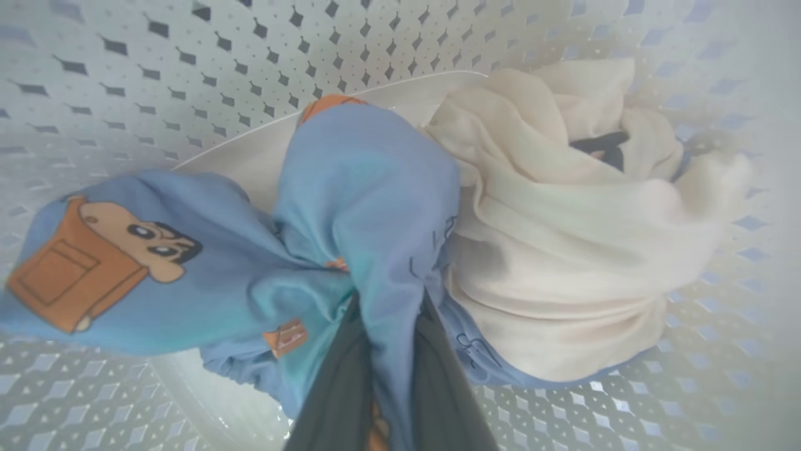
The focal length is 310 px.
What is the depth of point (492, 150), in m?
0.10
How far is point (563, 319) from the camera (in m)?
0.11
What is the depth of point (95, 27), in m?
0.07
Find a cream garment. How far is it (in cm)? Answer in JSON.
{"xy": [585, 237], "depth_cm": 9.1}
